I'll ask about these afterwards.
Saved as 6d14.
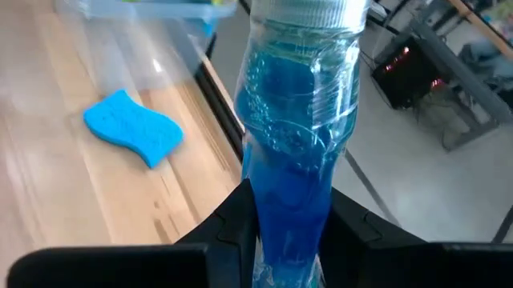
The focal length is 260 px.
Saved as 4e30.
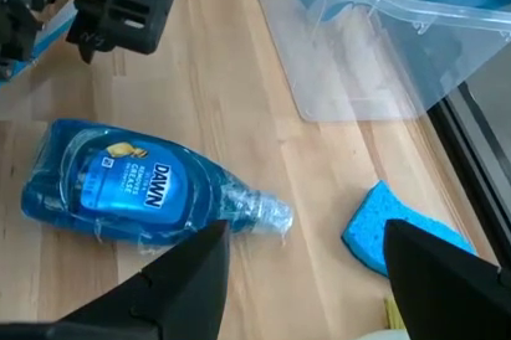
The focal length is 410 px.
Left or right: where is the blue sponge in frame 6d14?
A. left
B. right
A
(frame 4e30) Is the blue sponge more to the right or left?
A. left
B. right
B
